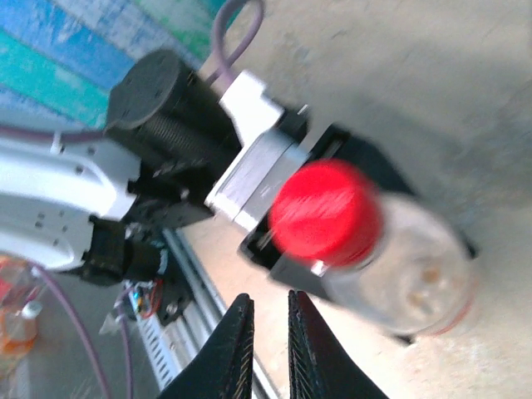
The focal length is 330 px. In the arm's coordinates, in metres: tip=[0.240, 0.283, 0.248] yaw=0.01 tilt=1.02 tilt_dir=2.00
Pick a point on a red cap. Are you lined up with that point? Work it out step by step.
Red cap: pixel (326, 212)
Spot straight below the gripper: (353, 318)
Gap right in the image ≈ 0.022 m, ignoring height (the point only appears left of the landing spot because of the viewpoint)
Gap up in the image ≈ 0.023 m
Image right, in the arm's axes = (cos(yaw), sin(yaw)) = (cos(0.01), sin(0.01)) = (1.000, 0.010)
Image up, in the arm's axes = (-sin(yaw), cos(yaw)) = (-0.010, 1.000)
Move = gap right · image right + gap up · image up = 0.022 · (1.000, 0.010) + 0.023 · (-0.010, 1.000) = (0.022, 0.023) m
Target = tip + move = (0.240, 0.283) + (0.022, 0.023) = (0.262, 0.306) m
Distance to move = √(0.022² + 0.023²) = 0.032 m
Lined up (within 0.02 m)? 0.032 ≥ 0.02, so no
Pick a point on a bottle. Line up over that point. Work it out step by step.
Bottle: pixel (407, 283)
Spot straight below the gripper: (353, 318)
Gap right in the image ≈ 0.025 m
Gap up in the image ≈ 0.013 m
Image right, in the arm's axes = (cos(yaw), sin(yaw)) = (cos(0.01), sin(0.01)) = (1.000, 0.010)
Image up, in the arm's axes = (-sin(yaw), cos(yaw)) = (-0.010, 1.000)
Move = gap right · image right + gap up · image up = 0.025 · (1.000, 0.010) + 0.013 · (-0.010, 1.000) = (0.025, 0.013) m
Target = tip + move = (0.240, 0.283) + (0.025, 0.013) = (0.265, 0.296) m
Distance to move = √(0.025² + 0.013²) = 0.028 m
Already lined up (within 0.02 m)? 0.028 ≥ 0.02, so no
